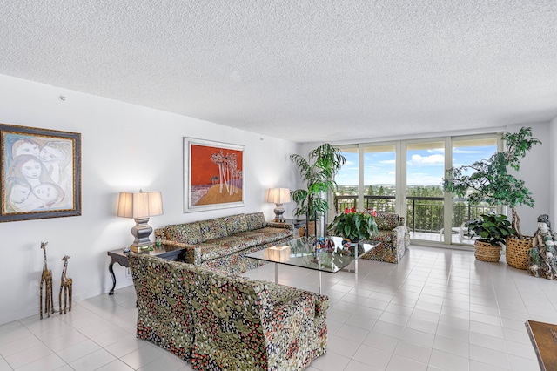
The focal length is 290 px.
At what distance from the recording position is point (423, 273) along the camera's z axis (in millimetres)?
4359

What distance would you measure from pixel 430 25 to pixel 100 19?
212cm

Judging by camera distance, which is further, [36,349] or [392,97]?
[392,97]

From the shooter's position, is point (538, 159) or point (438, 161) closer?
point (538, 159)

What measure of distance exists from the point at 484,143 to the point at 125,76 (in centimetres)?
615

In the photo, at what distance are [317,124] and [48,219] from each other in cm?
404

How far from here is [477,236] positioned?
5.71 meters

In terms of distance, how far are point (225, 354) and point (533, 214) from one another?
18.6 feet

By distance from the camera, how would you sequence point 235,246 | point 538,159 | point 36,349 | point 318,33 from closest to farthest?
point 318,33
point 36,349
point 235,246
point 538,159

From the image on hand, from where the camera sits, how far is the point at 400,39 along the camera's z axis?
2.12 m

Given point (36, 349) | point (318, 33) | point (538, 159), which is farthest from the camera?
point (538, 159)

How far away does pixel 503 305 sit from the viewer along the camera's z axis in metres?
3.24

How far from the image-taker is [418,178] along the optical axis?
20.5ft

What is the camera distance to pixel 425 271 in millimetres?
4445

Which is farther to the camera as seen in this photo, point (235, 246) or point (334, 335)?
point (235, 246)

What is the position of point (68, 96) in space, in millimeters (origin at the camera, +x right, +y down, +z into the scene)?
(-2329, -988, 3266)

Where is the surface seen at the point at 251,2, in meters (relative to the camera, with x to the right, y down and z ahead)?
(-0.16, -1.05, 1.69)

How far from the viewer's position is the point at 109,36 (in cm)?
207

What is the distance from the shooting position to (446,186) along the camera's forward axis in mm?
5516

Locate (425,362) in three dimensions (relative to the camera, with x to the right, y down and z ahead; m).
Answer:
(1.10, 1.33, 2.21)

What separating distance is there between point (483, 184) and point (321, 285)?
3450 mm

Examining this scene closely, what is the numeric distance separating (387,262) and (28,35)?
17.0ft

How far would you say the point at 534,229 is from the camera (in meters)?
5.04
